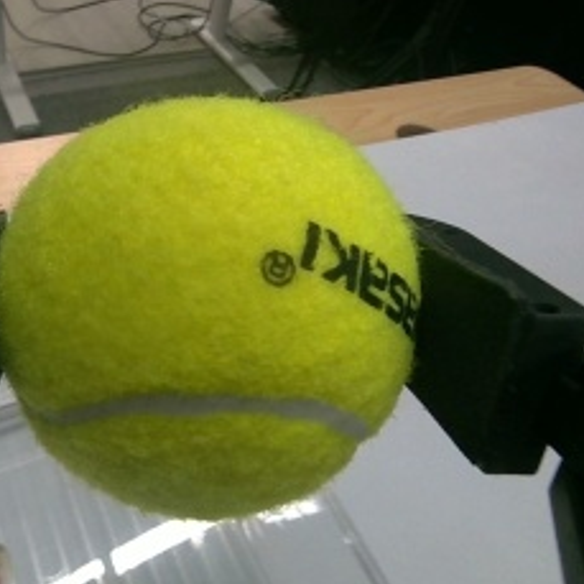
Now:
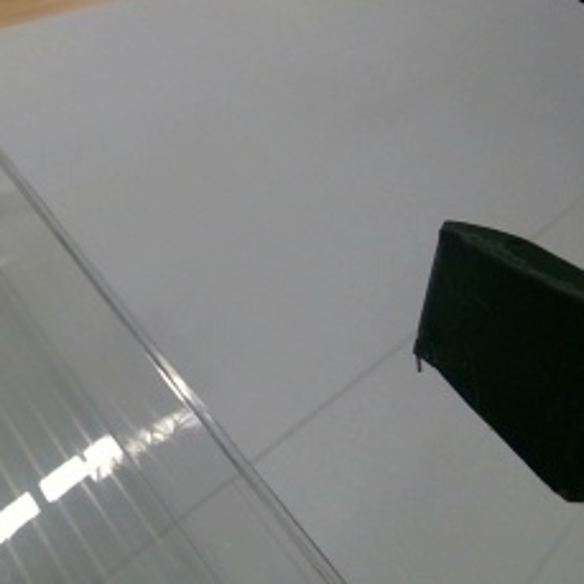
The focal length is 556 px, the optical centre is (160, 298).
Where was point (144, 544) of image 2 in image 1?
out of view
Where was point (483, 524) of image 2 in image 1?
out of view
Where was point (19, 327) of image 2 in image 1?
hidden
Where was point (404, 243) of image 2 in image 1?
out of view
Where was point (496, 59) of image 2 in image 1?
out of view
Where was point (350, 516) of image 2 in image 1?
out of view
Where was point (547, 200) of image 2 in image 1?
out of view
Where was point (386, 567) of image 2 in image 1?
out of view
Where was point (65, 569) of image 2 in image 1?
out of view
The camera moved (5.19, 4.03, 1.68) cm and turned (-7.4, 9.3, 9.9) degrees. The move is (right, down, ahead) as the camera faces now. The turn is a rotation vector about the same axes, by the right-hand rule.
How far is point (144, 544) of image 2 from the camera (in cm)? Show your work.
Match in image 1: out of view, so can't triangulate
Estimated depth ≈ 18.6 cm
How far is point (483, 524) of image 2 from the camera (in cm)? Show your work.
Match in image 1: out of view, so can't triangulate
Estimated depth ≈ 20.8 cm
